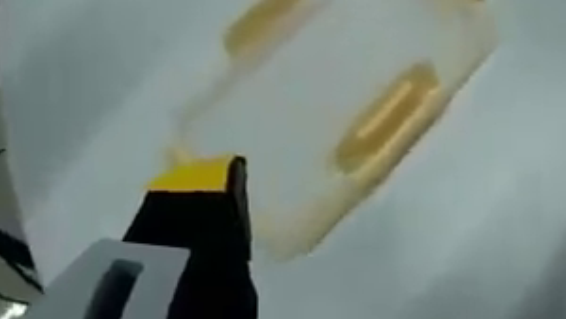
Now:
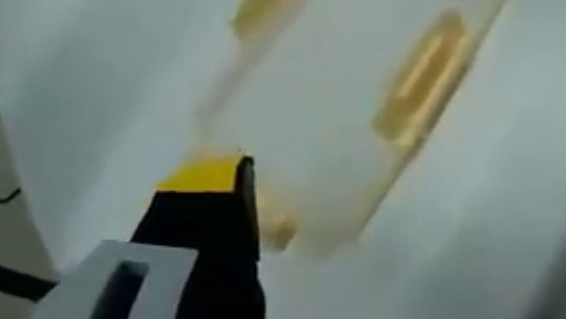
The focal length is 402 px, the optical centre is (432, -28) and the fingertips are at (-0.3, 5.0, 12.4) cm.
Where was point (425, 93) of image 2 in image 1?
[385, 137]
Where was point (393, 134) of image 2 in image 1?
[348, 170]
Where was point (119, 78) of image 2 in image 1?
[111, 70]
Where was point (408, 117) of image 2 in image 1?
[365, 157]
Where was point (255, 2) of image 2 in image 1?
[248, 23]
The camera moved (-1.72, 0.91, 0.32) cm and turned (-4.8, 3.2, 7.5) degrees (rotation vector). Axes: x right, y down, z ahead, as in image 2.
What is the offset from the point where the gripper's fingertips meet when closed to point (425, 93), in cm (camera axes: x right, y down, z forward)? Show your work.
Match in image 1: (385, 137)
Lens distortion: small
Without the rotation = (385, 137) rotated by (4.8, -3.2, -7.5) degrees = (383, 106)
Shift in x = 383 - 425 = -42 px
Pixels from centre = 383 - 432 = -49 px
Depth = (focal length × move right - pixels from centre × move ahead) / shift = (402 × (-1.72) - (-49) × 0.32) / (-42) = (-691.44 - (-15.68)) / (-42) = -675.76 / (-42) = 16.1 cm
Right of the camera ≈ -0.3 cm
Down from the camera ≈ 5.0 cm
From the fingertips = (right, down, depth) - fingertips = (-0.3, 5.0, 16.1) - (-0.3, 5.0, 12.4) = (0.0, 0.0, 3.7) cm
Between the fingers? no
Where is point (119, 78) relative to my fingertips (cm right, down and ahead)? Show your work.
Match in image 1: (111, 70)
Lens distortion: too large to triangulate
Depth ≈ 21.0 cm
Right of the camera ≈ -21.8 cm
Down from the camera ≈ 7.4 cm
From the fingertips = (right, down, depth) - fingertips = (-21.8, 7.4, 21.0) - (-0.3, 5.0, 12.4) = (-21.5, 2.4, 8.6) cm
Between the fingers? no
